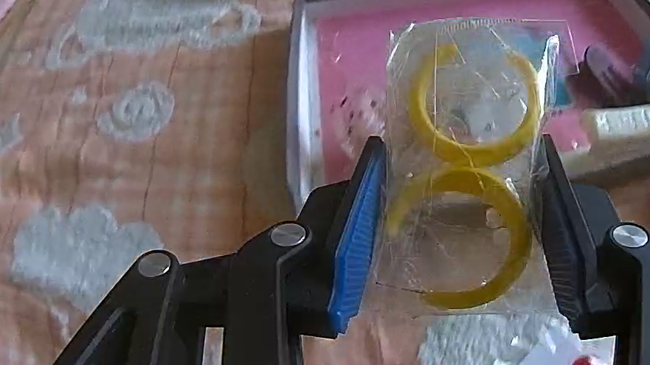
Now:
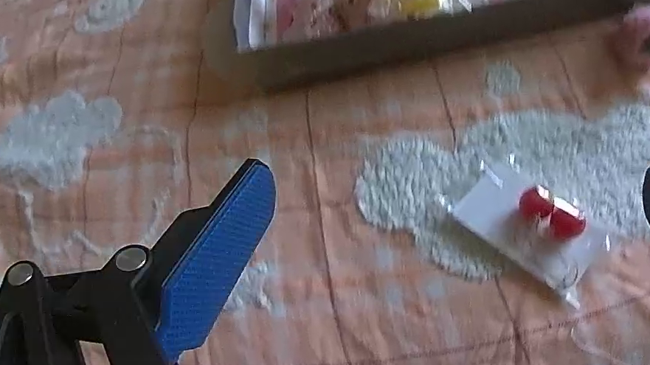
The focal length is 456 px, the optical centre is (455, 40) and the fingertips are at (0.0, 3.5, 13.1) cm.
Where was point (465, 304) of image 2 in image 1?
out of view
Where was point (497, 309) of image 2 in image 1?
out of view
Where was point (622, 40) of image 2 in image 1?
out of view
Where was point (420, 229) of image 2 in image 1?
out of view
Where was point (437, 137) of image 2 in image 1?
[495, 305]
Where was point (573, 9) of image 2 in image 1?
[625, 170]
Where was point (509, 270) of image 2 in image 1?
out of view
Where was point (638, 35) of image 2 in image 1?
out of view
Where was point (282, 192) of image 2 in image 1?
[346, 353]
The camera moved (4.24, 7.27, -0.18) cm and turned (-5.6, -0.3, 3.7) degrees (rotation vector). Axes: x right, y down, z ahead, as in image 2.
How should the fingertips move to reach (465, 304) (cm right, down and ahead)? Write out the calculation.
In image 1: out of view, so can't triangulate
Estimated depth ~ 18.2 cm
Right of the camera ~ 0.4 cm
Down from the camera ~ 12.0 cm
From the fingertips = (right, down, depth) - fingertips = (0.4, 12.0, 18.2) - (0.0, 3.5, 13.1) = (0.4, 8.5, 5.1) cm
Is that point where the fingertips would close? no
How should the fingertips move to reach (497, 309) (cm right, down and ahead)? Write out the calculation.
In image 1: out of view, so can't triangulate
Estimated depth ~ 18.0 cm
Right of the camera ~ 1.9 cm
Down from the camera ~ 12.2 cm
From the fingertips = (right, down, depth) - fingertips = (1.9, 12.2, 18.0) - (0.0, 3.5, 13.1) = (1.9, 8.7, 4.9) cm
Is that point where the fingertips would close? no
